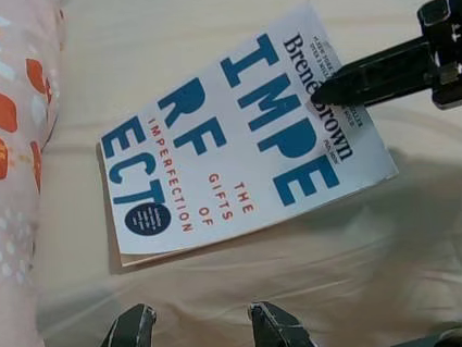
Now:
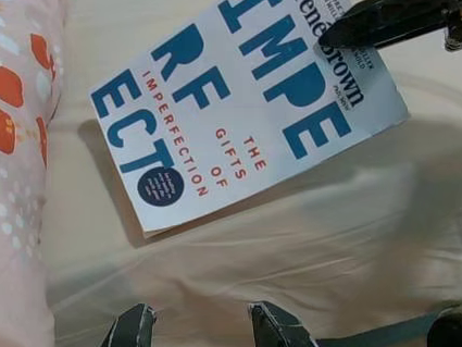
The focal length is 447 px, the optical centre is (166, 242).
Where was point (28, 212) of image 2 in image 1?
[20, 238]
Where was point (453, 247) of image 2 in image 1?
[452, 269]
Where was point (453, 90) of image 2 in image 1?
[448, 113]
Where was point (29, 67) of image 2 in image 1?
[25, 92]
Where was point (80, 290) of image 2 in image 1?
[74, 315]
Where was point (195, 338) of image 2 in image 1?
out of view
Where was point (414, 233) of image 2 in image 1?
[411, 255]
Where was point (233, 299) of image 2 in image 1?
[229, 323]
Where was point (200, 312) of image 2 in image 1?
[195, 336]
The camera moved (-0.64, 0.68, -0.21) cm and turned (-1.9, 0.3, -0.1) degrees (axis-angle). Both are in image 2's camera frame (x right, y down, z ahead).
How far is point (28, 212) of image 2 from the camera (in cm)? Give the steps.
Match in image 1: (20, 238)
Lens distortion: small
Without the rotation = (20, 238) rotated by (1.9, -0.3, 0.1) degrees = (17, 223)
Parallax in x = 17 − 28 = -11 px
Pixels from centre = 17 − 166 = -149 px
Depth = (focal length × move right − pixels from centre × move ahead) / parallax = (447 × (-0.64) − (-149) × (-0.21)) / (-11) = (-286.08 − 31.29) / (-11) = -317.37 / (-11) = 28.9 cm
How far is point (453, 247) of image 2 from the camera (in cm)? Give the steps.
Match in image 1: (452, 269)
Lens distortion: small
Without the rotation = (452, 269) rotated by (1.9, -0.3, 0.1) degrees = (448, 255)
Parallax in y = 255 − 247 = 8 px, too small to triangulate
Depth ≈ 40.5 cm
